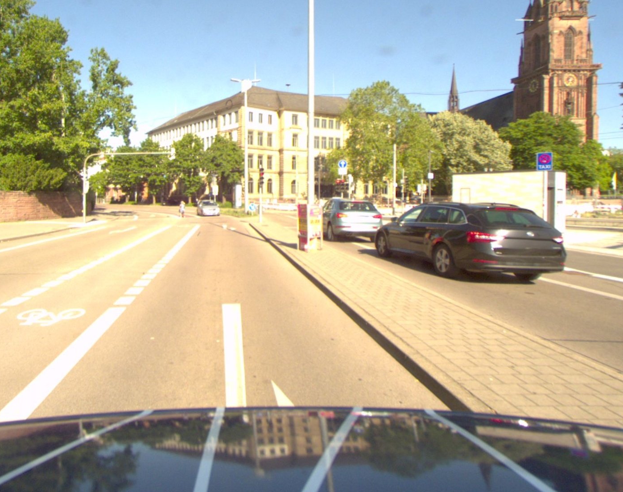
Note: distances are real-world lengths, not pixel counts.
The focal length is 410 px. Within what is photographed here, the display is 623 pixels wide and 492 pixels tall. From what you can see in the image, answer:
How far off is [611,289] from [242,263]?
7.52 metres

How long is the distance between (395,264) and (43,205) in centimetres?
2944

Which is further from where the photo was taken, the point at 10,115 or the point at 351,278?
the point at 10,115

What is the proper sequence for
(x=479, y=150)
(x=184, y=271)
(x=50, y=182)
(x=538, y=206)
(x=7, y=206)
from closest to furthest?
(x=184, y=271) → (x=538, y=206) → (x=7, y=206) → (x=50, y=182) → (x=479, y=150)

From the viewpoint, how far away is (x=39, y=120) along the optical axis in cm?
2895

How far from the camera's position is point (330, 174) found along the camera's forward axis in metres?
74.1

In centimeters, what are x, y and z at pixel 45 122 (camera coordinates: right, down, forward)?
(-2219, -1022, 2922)

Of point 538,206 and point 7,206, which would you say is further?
point 7,206

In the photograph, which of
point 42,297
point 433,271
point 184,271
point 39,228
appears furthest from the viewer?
point 39,228

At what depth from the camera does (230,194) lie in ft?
252

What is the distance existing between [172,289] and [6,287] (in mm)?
3534

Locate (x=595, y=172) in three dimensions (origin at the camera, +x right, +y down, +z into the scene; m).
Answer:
(50.07, -14.19, 87.17)

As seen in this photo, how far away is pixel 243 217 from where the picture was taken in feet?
112

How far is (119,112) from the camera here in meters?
30.9

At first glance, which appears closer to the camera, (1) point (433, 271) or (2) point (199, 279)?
(2) point (199, 279)

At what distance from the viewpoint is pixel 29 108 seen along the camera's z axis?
26055mm

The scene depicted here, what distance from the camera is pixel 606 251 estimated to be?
15.7 metres

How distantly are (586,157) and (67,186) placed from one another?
294 ft

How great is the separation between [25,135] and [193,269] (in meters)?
26.5

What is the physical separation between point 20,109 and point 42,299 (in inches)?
1105

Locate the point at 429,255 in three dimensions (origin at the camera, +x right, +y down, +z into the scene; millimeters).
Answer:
(2252, 138, 9101)

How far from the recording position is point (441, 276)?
28.6 feet

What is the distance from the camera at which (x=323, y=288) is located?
725 cm
